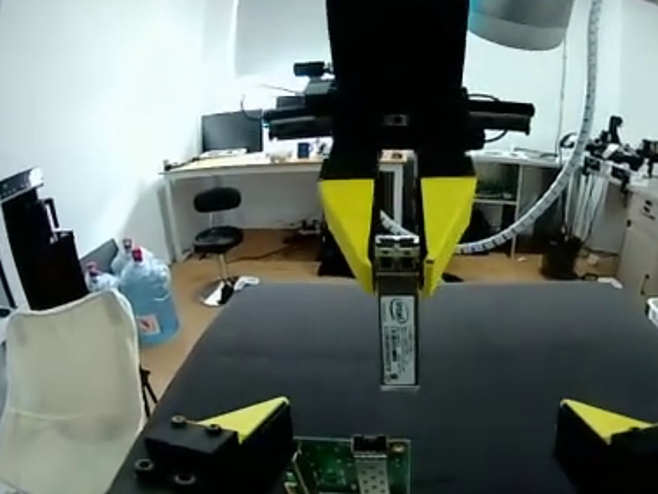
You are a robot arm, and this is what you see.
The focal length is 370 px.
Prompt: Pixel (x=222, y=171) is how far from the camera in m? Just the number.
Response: 2.5

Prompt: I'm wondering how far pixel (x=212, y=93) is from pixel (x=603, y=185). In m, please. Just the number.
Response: 3.2

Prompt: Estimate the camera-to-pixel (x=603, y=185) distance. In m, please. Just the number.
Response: 1.9

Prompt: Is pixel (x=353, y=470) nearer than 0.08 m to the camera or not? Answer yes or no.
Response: no

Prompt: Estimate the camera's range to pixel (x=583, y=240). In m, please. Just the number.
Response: 2.1

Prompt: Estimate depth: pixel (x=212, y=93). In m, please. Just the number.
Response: 3.0

